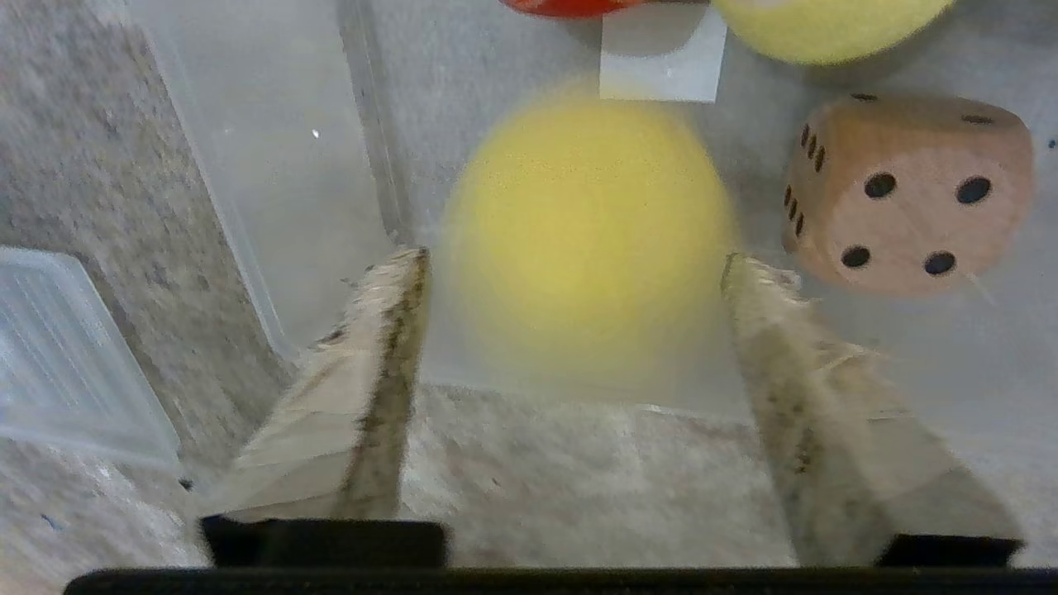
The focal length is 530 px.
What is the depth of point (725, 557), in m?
0.320
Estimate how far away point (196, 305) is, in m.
0.317
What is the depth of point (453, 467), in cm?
33.7
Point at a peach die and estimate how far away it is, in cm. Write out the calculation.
Position in the image: (908, 190)
Edge pixels: (898, 295), (918, 95)
Apparent size = sqrt((918 - 898)^2 + (295 - 95)^2) = 201 px
Actual size: about 5.9 cm
Depth = focal length * actual size / apparent size = 530 * 5.9 / 201 = 15.6 cm
